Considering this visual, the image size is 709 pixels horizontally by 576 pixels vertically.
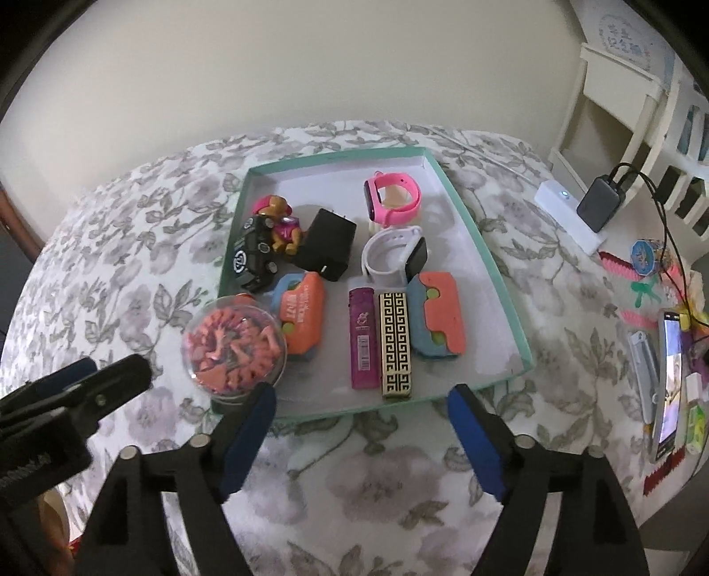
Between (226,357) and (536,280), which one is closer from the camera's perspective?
(226,357)

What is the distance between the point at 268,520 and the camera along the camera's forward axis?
0.144 m

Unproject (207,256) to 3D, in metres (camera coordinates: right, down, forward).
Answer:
(-0.167, -0.060, 0.262)

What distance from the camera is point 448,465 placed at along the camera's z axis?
0.163 metres

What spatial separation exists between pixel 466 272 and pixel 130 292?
379 mm

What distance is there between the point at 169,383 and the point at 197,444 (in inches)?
6.90

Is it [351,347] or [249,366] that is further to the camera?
[351,347]

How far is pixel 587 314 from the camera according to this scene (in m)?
0.212

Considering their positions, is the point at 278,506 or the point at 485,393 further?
the point at 485,393

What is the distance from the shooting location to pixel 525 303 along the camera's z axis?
22.1 centimetres

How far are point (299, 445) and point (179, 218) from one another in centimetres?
32.8

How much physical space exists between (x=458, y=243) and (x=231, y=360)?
0.225 metres

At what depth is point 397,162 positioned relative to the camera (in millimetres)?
312

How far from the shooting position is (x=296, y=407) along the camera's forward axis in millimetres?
186

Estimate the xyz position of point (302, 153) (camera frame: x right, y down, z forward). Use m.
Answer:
(-0.085, -0.235, 0.350)

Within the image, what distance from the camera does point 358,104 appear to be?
39.2 centimetres

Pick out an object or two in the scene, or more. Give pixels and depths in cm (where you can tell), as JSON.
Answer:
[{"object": "toy car", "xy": [253, 259], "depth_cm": 20.8}, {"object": "tray", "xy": [483, 248], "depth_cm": 21.8}, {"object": "phone", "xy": [671, 377]}]

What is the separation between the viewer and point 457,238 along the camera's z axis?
0.255m
